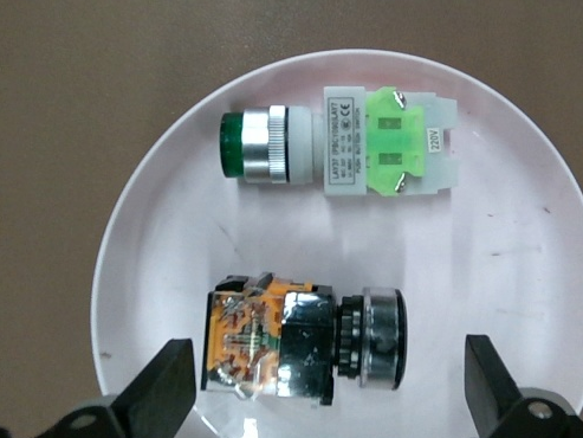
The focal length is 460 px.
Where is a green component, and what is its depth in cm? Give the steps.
Location: (395, 139)
Opposite edges: (394, 88), (396, 193)
Span in pixels = sqrt((396 - 394)^2 + (193 - 88)^2) = 105 px
Real span: about 3.6 cm
Distance = focal length * real span / span in pixels = 460 * 3.6 / 105 = 15.8 cm
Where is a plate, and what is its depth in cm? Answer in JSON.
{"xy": [494, 257], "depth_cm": 18.8}
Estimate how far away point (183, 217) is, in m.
0.172
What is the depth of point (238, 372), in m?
0.149
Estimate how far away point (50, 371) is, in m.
0.169
